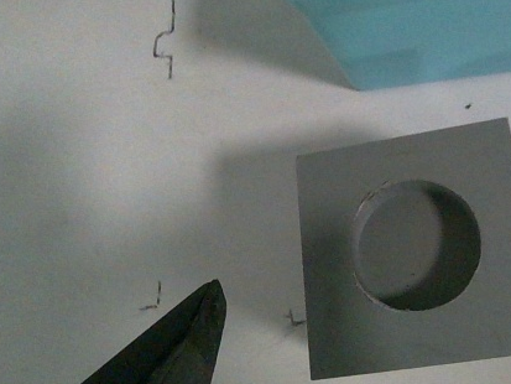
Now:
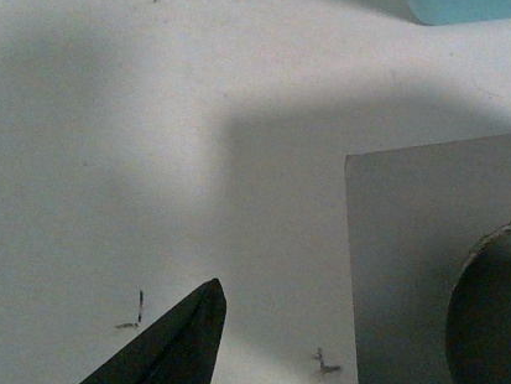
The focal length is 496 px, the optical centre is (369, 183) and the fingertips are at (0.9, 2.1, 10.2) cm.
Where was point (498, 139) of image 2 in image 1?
[376, 143]
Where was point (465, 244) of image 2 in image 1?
[360, 197]
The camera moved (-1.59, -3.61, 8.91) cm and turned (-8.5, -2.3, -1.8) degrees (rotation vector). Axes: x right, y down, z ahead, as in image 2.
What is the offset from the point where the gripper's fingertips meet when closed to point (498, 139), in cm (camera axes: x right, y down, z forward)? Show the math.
Match in image 1: (376, 143)
Lens distortion: small
With the camera's turn undone = (376, 143) rotated by (8.5, 2.3, 1.8) degrees = (399, 68)
Parallax in x = 399 - 498 = -99 px
Pixels from centre = 399 - 369 = 30 px
Depth = (focal length * move right - pixels from centre * move ahead) / parallax = (496 * (-1.59) - 30 * 8.91) / (-99) = (-788.64 - 267.3) / (-99) = -1055.94 / (-99) = 10.7 cm
Right of the camera = (x - centre x) * depth / focal length = (498 - 369) * 10.7 / 496 = 2.8 cm
Down from the camera = (y - centre y) * depth / focal length = (139 - 183) * 10.7 / 496 = -0.9 cm
From the fingertips = (right, down, depth) - fingertips = (2.8, -0.9, 10.7) - (0.9, 2.1, 10.2) = (1.9, -3.0, 0.5) cm
Would the fingertips close on that exact spot? no
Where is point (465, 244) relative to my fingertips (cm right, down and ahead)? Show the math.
Match in image 1: (360, 197)
Lens distortion: small
With the camera's turn undone = (360, 197) rotated by (8.5, 2.3, 1.8) degrees = (381, 123)
Parallax in y = 123 - 244 = -121 px
Pixels from centre = 123 - 183 = -60 px
Depth = (focal length * move down - pixels from centre * move ahead) / parallax = (496 * (-3.61) - (-60) * 8.91) / (-121) = (-1790.56 - (-534.6)) / (-121) = -1255.96 / (-121) = 10.4 cm
Right of the camera = (x - centre x) * depth / focal length = (465 - 369) * 10.4 / 496 = 2.0 cm
Down from the camera = (y - centre y) * depth / focal length = (244 - 183) * 10.4 / 496 = 1.3 cm
From the fingertips = (right, down, depth) - fingertips = (2.0, 1.3, 10.4) - (0.9, 2.1, 10.2) = (1.1, -0.8, 0.2) cm
Would the fingertips close on that exact spot? maybe
